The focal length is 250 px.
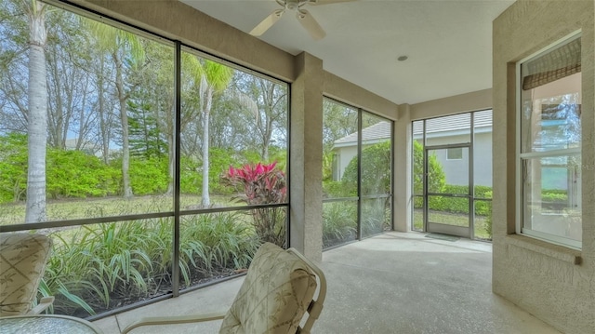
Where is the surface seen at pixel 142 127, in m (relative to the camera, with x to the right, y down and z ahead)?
(-1.60, -0.40, 2.61)

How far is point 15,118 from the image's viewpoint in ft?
6.49

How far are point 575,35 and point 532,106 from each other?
696 mm

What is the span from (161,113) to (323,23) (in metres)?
2.08

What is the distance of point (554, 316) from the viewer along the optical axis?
2.19 m

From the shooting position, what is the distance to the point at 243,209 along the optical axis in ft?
11.1

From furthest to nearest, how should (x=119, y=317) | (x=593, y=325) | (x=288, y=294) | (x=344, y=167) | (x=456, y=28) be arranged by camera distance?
1. (x=344, y=167)
2. (x=456, y=28)
3. (x=119, y=317)
4. (x=593, y=325)
5. (x=288, y=294)

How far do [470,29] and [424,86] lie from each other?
1890 mm

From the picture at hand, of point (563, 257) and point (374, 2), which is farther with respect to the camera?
point (374, 2)

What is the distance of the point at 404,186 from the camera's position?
5.86m

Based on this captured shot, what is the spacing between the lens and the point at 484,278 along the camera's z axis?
3.23m

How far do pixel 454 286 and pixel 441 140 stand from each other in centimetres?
361

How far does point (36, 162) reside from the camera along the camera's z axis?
206 cm

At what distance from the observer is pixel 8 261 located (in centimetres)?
141

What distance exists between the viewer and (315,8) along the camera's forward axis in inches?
104

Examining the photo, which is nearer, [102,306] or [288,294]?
[288,294]

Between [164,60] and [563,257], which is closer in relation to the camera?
[563,257]

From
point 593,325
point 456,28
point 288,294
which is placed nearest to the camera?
point 288,294

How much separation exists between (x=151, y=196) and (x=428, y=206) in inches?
222

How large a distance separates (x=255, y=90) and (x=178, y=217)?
1943 millimetres

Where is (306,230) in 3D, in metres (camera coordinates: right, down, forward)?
(0.13, 0.90, 3.59)

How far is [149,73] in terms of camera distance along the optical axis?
2.63 metres

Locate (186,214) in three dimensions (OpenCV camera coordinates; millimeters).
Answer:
(-1252, 534, 2834)
